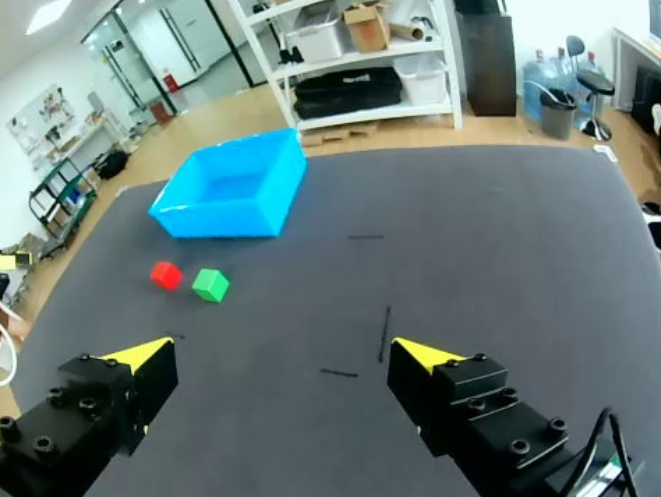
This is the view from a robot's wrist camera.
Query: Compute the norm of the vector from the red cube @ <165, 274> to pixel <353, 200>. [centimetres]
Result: 29.0 cm
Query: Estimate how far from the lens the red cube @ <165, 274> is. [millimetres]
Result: 379 mm
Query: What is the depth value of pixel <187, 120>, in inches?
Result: 132.4 in
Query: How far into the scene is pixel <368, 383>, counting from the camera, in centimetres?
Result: 24.7 cm
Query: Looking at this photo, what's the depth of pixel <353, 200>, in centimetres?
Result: 40.2 cm
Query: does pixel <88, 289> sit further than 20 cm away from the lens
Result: yes
